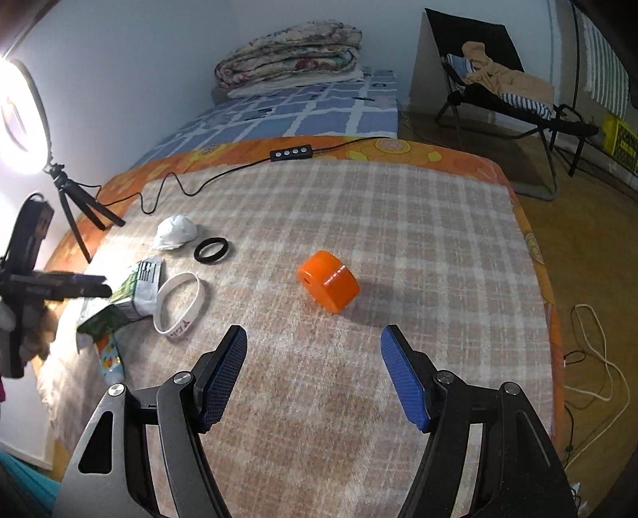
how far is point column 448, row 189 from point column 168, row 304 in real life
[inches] 14.1 inches
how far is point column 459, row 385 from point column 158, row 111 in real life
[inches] 50.4 inches
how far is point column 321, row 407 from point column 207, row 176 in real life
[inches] 15.3 inches
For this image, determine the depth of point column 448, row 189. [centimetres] 26.9 centimetres
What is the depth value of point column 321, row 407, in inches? 5.9 inches
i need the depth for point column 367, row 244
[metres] 0.234 metres
